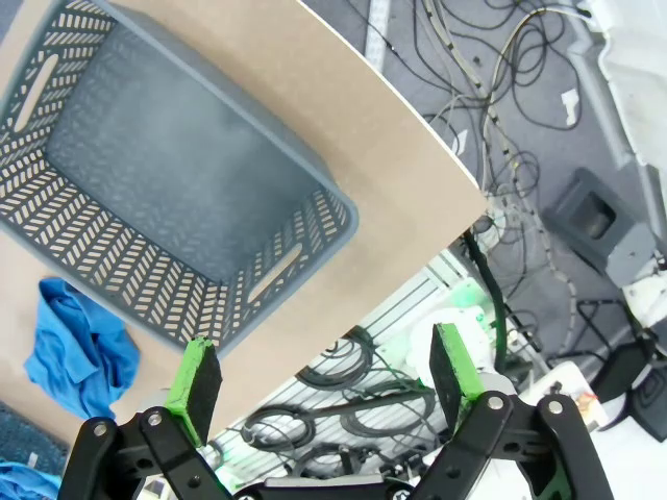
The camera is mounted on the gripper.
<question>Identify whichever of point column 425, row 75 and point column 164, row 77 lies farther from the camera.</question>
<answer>Point column 425, row 75, I'd say.</answer>
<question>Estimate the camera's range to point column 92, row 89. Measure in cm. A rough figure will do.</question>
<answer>31 centimetres.</answer>
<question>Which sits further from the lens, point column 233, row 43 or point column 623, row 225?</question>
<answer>That would be point column 623, row 225.</answer>
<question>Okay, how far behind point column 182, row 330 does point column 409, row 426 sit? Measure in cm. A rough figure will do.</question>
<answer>Just about 55 centimetres.</answer>
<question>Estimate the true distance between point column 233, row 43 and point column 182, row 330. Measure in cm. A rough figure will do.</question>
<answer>About 29 centimetres.</answer>
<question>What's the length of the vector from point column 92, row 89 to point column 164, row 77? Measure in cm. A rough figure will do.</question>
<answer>They're about 8 centimetres apart.</answer>
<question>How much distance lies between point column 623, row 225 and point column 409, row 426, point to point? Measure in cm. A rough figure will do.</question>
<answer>Around 114 centimetres.</answer>
